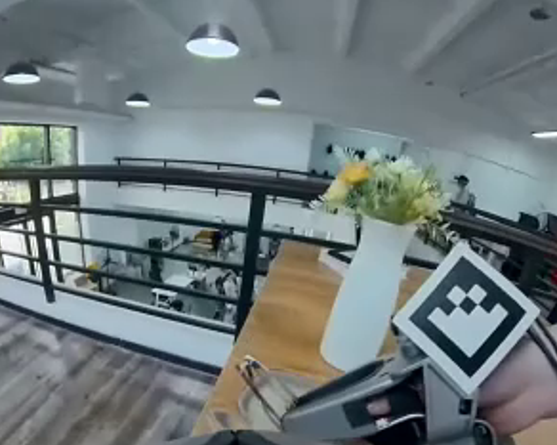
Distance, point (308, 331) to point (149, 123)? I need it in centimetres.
Just about 813.9 centimetres.
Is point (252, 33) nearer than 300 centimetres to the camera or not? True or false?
false
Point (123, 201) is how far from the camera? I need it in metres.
About 7.634 metres.
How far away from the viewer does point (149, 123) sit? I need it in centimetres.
Roughly 731.6 centimetres.
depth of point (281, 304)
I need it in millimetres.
It's roughly 622 millimetres from the lens.
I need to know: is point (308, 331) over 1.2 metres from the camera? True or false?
false
